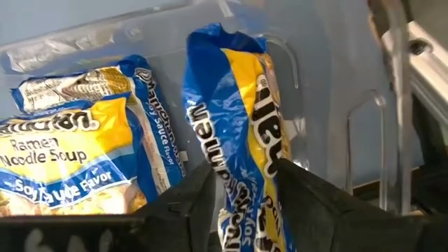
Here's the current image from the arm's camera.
tool tip to the yellow packet located at (x=234, y=133) = 23 millimeters.
